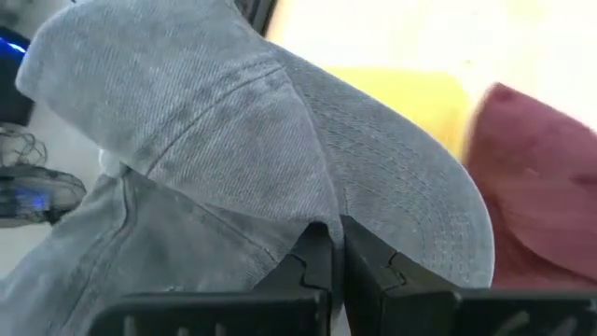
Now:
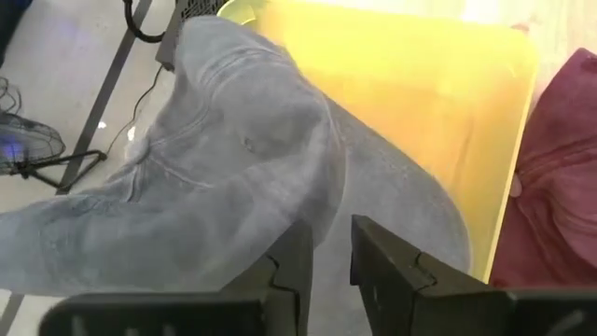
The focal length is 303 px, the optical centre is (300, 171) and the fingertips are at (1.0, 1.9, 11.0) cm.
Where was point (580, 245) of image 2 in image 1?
[524, 238]
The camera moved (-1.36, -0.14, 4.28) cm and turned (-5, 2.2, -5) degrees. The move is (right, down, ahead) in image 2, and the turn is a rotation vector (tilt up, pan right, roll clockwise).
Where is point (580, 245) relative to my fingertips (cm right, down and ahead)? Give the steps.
Match in image 1: (524, 238)
Lens distortion: small
With the camera's turn undone = (524, 238) rotated by (5, -2.2, 5) degrees = (498, 227)
Shift in x = 498 - 580 = -82 px
Pixels from centre = 498 - 300 = 198 px
Depth = (focal length * move right - pixels from centre * move ahead) / shift = (303 * (-1.36) - 198 * 4.28) / (-82) = (-412.08 - 847.44) / (-82) = -1259.52 / (-82) = 15.4 cm
Right of the camera ~ 14.4 cm
Down from the camera ~ 3.9 cm
Offset = (right, down, depth) - fingertips = (14.4, 3.9, 15.4) - (1.0, 1.9, 11.0) = (13.4, 2.0, 4.4) cm
Between the fingers? no
